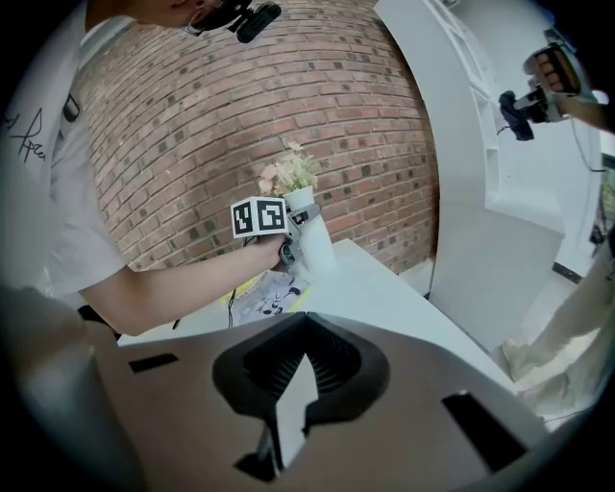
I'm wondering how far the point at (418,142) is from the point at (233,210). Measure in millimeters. 838 millimeters.
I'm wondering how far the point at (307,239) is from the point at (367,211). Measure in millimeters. 353 millimeters.
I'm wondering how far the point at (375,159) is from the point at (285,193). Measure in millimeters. 434 millimeters.
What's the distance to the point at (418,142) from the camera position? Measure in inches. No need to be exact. 20 inches.
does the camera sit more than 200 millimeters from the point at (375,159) Yes.
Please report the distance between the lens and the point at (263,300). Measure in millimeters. 352 millimeters.
